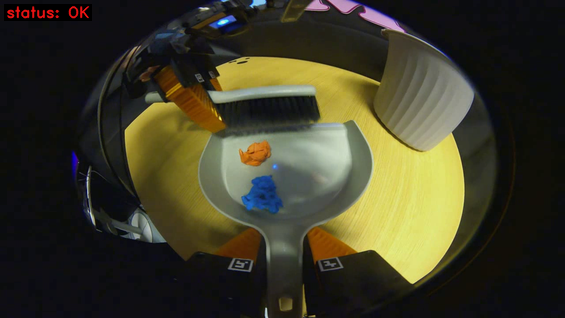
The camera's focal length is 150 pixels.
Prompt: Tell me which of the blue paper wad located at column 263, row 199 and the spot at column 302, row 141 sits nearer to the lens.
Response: The blue paper wad located at column 263, row 199 sits closer.

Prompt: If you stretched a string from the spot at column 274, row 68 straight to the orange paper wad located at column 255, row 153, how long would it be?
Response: It comes to 37.1 cm.

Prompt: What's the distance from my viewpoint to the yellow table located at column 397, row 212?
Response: Estimated at 12.4 cm.

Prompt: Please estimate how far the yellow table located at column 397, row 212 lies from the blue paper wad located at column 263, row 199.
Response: Roughly 16.8 cm.

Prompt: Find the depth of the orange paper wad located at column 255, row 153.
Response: Close to 16.7 cm.

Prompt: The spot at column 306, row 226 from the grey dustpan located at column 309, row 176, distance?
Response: Somewhere around 6.4 cm.

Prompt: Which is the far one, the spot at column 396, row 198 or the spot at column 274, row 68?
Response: The spot at column 274, row 68.

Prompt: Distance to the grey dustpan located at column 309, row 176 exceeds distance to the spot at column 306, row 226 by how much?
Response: Roughly 4.2 cm farther from the camera.

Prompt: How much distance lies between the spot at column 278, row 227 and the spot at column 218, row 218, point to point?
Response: Straight line: 7.3 cm.

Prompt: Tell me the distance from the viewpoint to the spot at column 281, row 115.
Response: The camera is 15.0 cm from the spot at column 281, row 115.

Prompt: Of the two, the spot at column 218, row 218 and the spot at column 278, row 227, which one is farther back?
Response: The spot at column 218, row 218 is the farther one.

